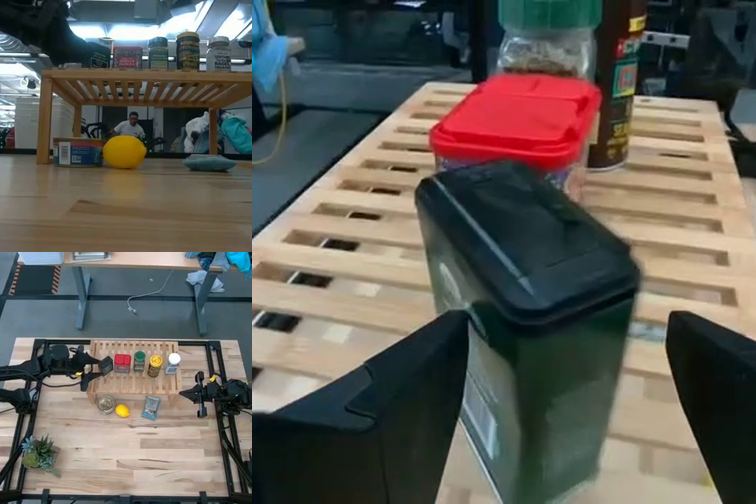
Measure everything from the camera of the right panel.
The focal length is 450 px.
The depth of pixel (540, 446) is 115 millimeters.
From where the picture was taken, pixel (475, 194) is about 121 millimeters away.
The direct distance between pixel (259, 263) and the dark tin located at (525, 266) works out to 177 millimeters.
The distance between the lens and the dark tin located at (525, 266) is 100 millimeters.
